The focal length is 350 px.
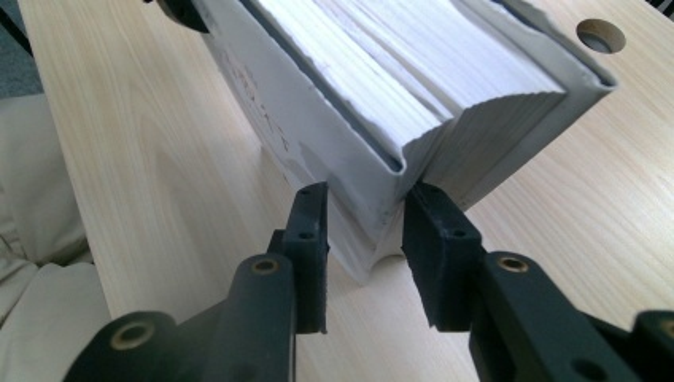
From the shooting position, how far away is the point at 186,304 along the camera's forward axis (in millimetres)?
244

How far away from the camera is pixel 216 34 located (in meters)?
0.17

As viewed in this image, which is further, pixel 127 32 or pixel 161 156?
pixel 127 32

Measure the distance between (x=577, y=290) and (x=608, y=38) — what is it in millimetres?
280

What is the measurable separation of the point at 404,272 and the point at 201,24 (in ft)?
0.68

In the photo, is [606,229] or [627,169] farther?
[627,169]

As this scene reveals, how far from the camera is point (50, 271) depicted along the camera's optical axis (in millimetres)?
331

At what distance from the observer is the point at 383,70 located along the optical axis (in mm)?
92

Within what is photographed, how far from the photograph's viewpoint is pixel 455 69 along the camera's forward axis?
91mm

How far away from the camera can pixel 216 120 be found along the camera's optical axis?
30.6cm

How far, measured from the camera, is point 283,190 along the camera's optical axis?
28.1 cm

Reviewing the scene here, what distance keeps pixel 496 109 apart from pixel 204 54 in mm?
319

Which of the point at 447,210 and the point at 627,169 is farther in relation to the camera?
the point at 627,169

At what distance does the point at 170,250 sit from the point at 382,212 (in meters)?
0.21

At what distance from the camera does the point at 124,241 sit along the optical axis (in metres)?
0.26

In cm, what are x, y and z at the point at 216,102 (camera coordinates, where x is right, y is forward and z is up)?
(-10.8, 31.3, 8.0)

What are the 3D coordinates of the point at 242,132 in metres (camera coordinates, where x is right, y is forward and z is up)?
(-0.082, 0.301, 0.050)
